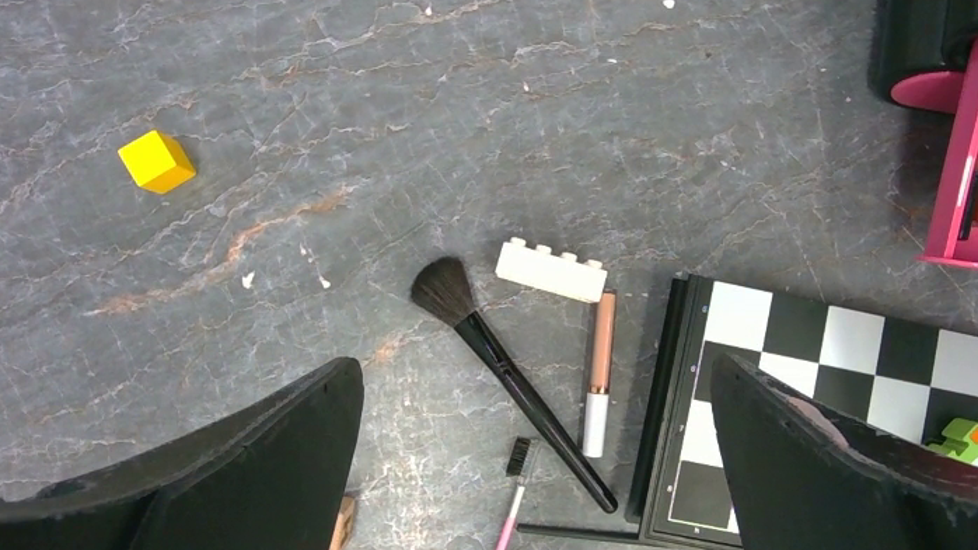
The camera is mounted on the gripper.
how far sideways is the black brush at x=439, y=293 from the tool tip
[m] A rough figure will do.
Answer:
Left: 0.06 metres
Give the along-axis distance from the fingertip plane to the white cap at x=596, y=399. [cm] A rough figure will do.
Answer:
11 centimetres
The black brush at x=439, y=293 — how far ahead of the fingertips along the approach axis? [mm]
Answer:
153 millimetres
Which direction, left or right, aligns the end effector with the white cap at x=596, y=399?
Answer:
Right
